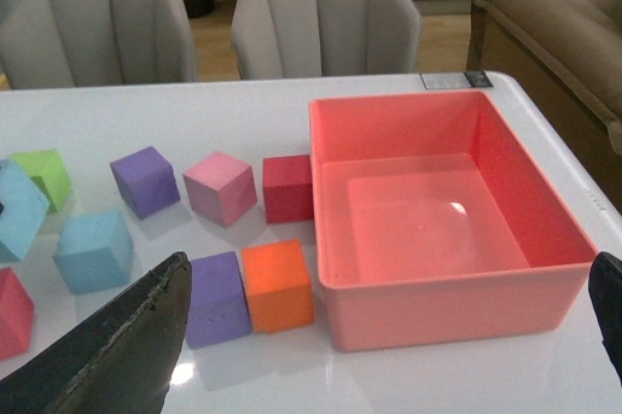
<question>To place the blue block @ (93, 257) at the salmon bin @ (448, 242), which direction across the image would it travel, left or right?</question>
<answer>right</answer>
<question>Do you think the blue block @ (93, 257) is too wide for the gripper fingers if they open to 1.5 in? Answer yes or no.</question>
<answer>yes</answer>
